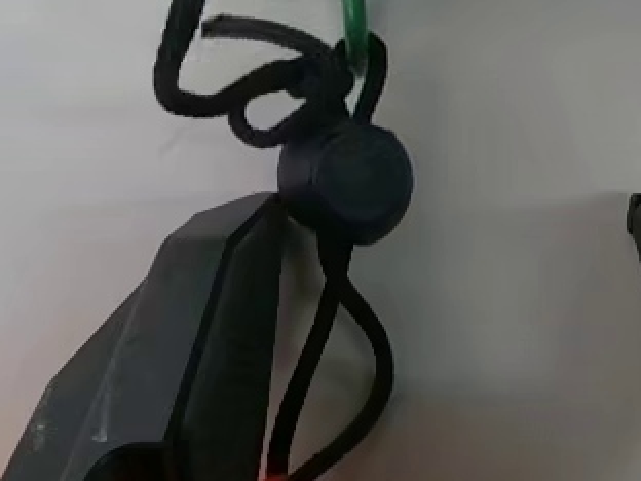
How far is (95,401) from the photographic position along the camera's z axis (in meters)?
0.068

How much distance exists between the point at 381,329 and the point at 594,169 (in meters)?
0.035

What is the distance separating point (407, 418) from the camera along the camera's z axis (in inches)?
3.82

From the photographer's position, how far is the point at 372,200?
98 mm

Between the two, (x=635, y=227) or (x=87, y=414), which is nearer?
(x=87, y=414)

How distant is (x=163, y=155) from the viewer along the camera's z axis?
105 millimetres

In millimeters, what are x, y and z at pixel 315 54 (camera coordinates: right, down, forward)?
(-1, -24, 103)

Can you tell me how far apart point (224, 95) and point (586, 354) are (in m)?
0.056

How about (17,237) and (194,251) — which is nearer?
(194,251)

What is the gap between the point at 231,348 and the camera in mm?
78

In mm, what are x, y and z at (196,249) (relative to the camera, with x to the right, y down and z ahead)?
(-12, 1, 83)

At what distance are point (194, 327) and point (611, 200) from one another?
5.9cm

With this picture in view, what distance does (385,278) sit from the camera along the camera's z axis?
0.101m

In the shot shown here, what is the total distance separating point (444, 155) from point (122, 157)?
4.1cm

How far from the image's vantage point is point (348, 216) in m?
0.097

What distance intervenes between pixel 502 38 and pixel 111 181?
0.180 feet

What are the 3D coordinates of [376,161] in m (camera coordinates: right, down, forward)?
(0.007, -0.010, 0.098)

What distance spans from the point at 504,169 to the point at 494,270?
0.014 m

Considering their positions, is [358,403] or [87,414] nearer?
[87,414]

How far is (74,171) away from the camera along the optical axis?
0.104 metres

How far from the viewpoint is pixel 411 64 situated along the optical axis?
10.8cm
